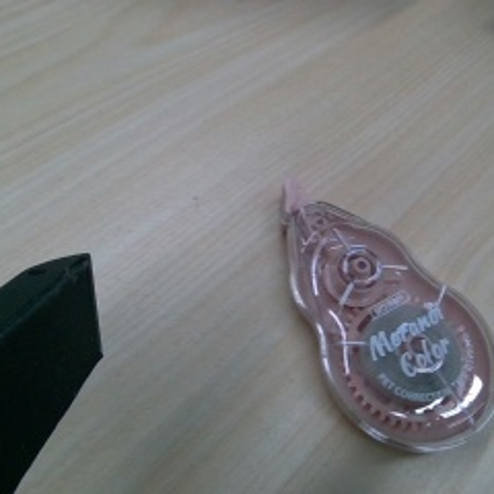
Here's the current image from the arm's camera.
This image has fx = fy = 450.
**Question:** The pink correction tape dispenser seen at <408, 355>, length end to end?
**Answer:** About 0.07 meters.

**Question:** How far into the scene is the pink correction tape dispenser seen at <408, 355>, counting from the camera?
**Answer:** About 0.12 meters.

